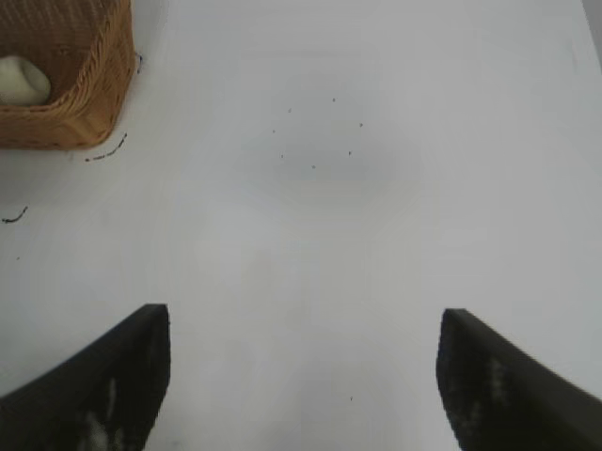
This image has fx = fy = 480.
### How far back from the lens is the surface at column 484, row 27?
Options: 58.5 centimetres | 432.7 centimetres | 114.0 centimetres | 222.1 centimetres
58.5 centimetres

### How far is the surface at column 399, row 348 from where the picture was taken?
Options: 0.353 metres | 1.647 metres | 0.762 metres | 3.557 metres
0.353 metres

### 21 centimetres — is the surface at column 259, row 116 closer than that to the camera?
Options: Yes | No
No

